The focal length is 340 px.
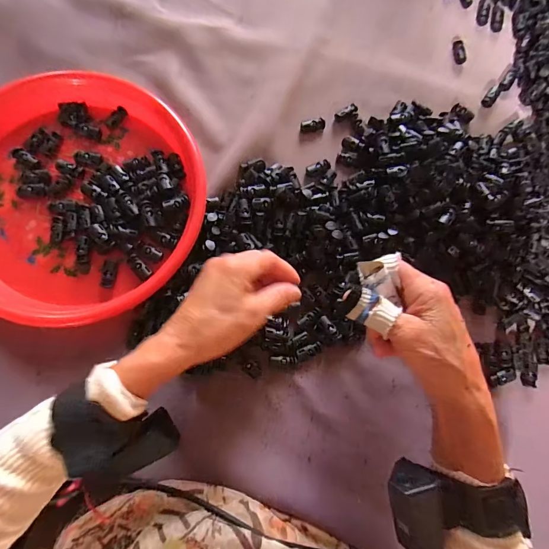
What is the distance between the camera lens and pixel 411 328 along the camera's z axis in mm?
240

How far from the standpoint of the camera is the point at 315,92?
0.401 metres

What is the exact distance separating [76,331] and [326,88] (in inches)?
15.04

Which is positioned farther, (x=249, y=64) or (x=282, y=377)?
(x=249, y=64)

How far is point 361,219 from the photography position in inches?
14.10

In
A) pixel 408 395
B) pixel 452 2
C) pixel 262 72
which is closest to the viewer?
pixel 408 395

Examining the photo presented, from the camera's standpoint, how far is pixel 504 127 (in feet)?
1.334

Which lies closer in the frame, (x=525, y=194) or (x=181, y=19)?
(x=525, y=194)

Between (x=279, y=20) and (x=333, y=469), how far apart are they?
507 mm

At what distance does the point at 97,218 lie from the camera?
0.346m

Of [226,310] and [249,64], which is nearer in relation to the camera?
[226,310]

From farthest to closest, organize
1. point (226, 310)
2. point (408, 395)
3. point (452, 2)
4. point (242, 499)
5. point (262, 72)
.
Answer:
1. point (452, 2)
2. point (262, 72)
3. point (408, 395)
4. point (242, 499)
5. point (226, 310)

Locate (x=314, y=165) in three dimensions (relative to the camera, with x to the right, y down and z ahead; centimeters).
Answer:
(4.4, -12.1, 38.0)

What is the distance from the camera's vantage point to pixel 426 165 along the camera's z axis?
13.93 inches

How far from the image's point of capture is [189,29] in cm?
39.9

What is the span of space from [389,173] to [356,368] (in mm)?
207

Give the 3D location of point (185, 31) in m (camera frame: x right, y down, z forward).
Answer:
(-0.103, -0.283, 0.398)

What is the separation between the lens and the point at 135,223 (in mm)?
343

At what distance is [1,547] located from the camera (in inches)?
9.04

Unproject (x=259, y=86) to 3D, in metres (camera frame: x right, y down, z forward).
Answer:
(-0.017, -0.216, 0.393)

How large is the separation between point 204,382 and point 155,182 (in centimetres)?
21.0

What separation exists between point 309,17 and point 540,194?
0.334 metres

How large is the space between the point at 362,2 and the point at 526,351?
45.4 centimetres
